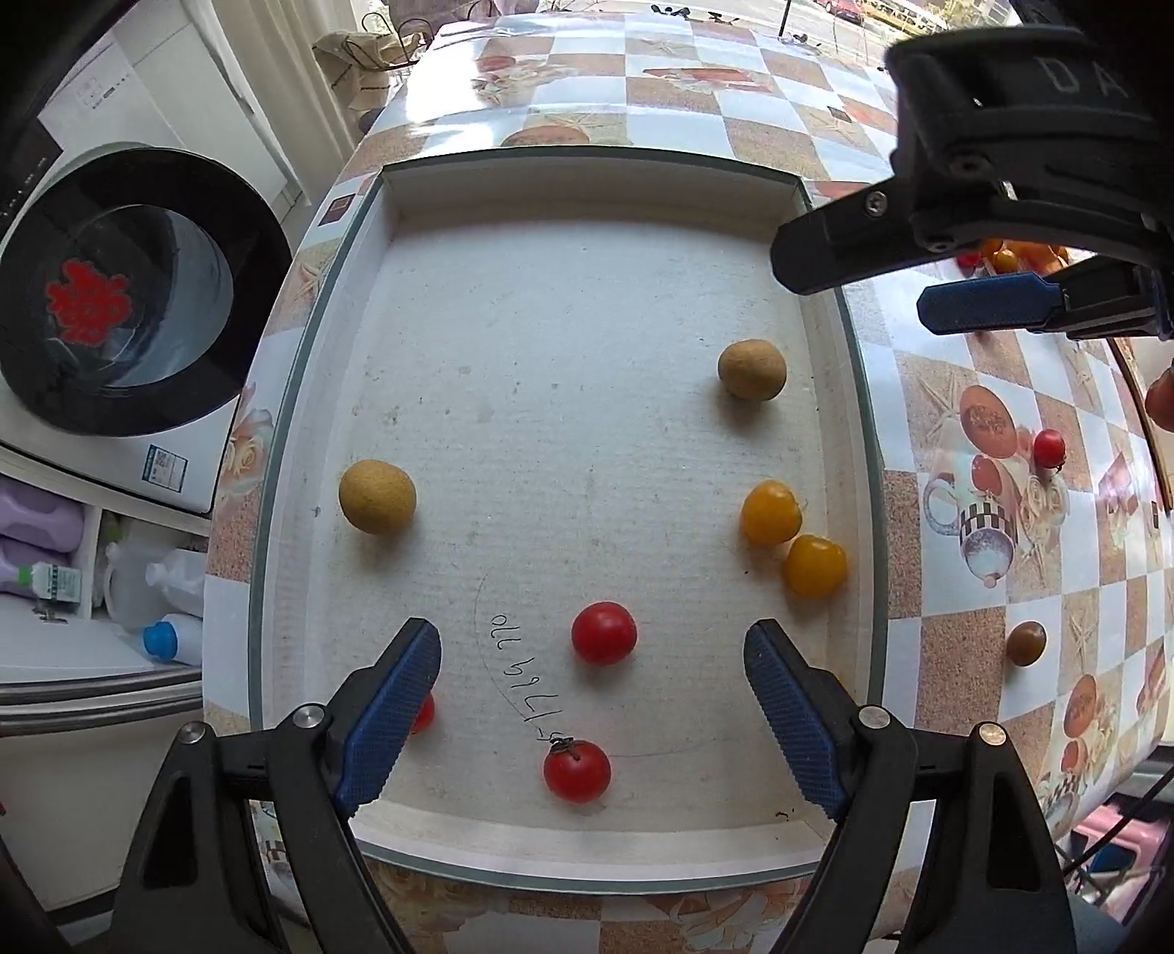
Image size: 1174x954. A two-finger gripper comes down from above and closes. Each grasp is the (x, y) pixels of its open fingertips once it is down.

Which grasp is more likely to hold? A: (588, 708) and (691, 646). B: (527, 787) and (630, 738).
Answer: B

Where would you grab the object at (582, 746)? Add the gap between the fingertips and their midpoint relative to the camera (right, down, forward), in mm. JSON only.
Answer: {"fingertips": [[514, 756], [642, 768]], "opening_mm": 44, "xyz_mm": [-5, 89, 135]}

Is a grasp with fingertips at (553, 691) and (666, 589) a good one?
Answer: Yes

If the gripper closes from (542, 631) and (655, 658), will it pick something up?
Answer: Yes

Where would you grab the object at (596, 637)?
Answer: [[540, 646], [666, 616]]

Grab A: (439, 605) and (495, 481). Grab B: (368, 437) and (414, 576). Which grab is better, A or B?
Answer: B

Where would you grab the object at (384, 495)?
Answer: [[360, 561], [415, 445]]

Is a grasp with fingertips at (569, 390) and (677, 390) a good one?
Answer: No

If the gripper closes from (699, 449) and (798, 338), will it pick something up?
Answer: No

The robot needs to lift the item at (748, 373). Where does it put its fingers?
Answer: [[693, 347], [795, 416]]

